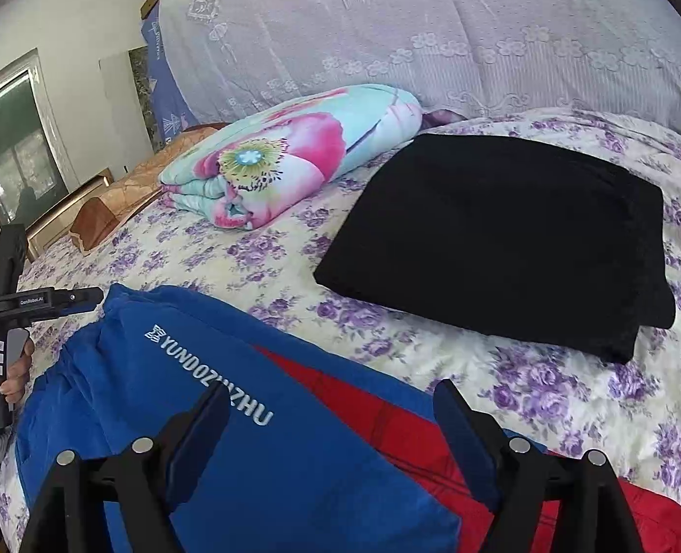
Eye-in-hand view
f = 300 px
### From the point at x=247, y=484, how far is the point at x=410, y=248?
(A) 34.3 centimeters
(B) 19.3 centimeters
(B) 19.3 centimeters

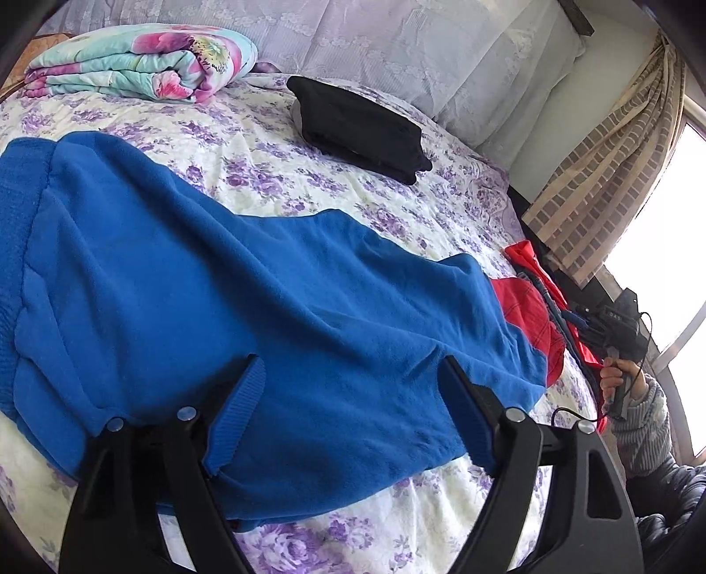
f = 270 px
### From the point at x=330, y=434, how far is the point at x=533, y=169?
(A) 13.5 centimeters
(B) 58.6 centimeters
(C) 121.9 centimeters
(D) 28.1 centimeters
(C) 121.9 centimeters

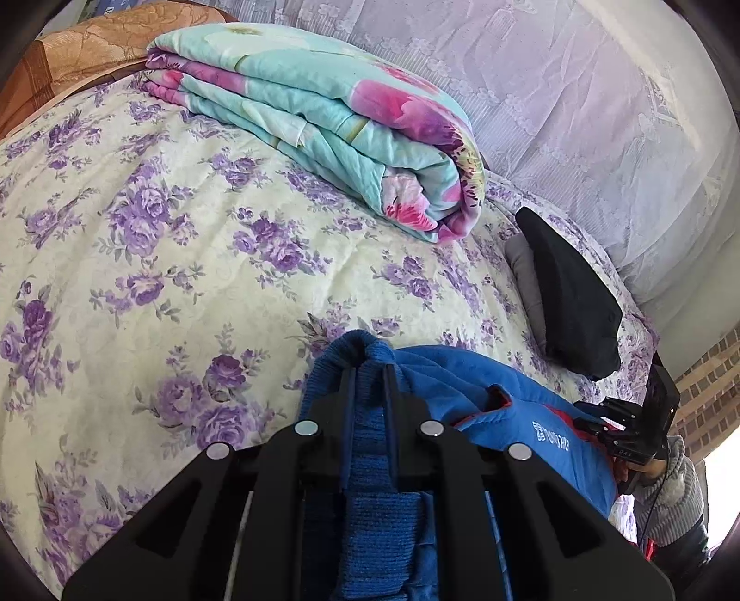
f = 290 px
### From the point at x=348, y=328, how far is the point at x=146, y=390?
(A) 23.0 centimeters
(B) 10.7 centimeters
(B) 10.7 centimeters

